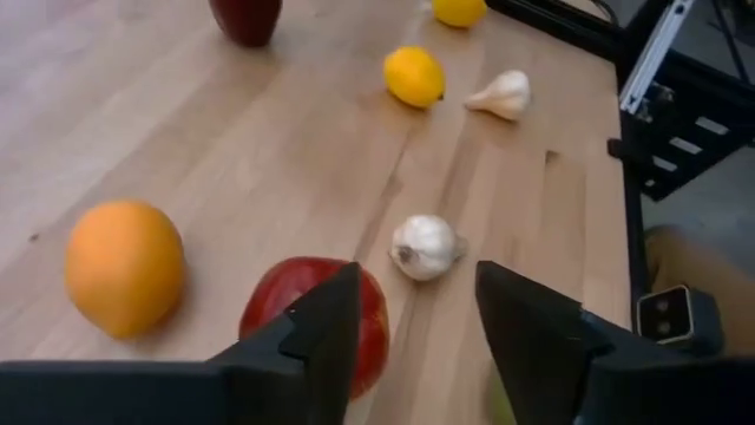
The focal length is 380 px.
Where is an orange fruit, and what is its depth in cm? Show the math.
Pixel: (124, 252)
Edge pixels: (79, 219), (170, 310)
Apparent size = sqrt((170 - 79)^2 + (310 - 219)^2) = 129 px
Actual size: about 6.8 cm
Depth = focal length * actual size / apparent size = 380 * 6.8 / 129 = 20.0 cm
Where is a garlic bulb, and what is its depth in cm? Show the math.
Pixel: (428, 247)
Edge pixels: (401, 269), (447, 223)
Apparent size = sqrt((447 - 401)^2 + (269 - 223)^2) = 65 px
Actual size: about 4.5 cm
Depth = focal length * actual size / apparent size = 380 * 4.5 / 65 = 26.3 cm
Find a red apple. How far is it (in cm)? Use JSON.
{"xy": [297, 273], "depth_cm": 18.5}
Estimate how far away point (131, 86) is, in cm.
32.0
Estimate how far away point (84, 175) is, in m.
0.27
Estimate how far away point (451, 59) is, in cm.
45.4
